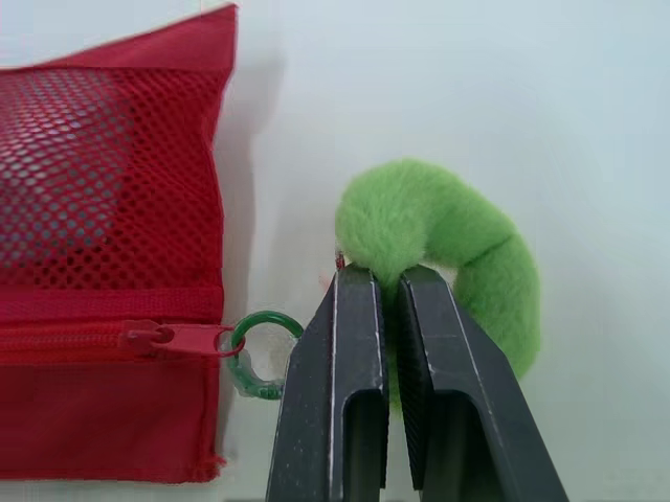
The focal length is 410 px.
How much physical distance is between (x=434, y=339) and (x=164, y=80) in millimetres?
148

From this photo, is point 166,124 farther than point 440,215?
Yes

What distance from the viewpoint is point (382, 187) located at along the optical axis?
0.319 feet

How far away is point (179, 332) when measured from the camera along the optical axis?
4.22 inches

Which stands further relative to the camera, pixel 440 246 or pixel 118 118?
pixel 118 118

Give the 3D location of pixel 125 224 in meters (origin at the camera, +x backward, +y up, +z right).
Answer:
(-0.129, 0.009, -0.067)

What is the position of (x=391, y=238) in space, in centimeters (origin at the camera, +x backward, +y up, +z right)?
(-8.9, 0.3, 1.2)

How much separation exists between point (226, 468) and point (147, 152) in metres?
0.107

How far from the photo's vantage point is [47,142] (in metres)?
0.139

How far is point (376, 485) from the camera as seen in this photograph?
0.205 feet

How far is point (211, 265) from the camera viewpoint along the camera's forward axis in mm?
126

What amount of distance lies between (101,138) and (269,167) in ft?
0.196

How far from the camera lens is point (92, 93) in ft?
0.496

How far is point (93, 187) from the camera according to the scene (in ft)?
0.439

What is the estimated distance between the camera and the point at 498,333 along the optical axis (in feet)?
0.300

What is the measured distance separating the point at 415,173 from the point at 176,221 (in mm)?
79

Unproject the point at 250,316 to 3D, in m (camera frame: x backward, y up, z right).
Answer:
(-0.107, -0.017, -0.023)

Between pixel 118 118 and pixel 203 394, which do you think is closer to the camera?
pixel 203 394

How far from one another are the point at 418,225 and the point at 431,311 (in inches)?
1.16

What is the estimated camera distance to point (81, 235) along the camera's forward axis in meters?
0.126

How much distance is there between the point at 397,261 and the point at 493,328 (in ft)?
0.091
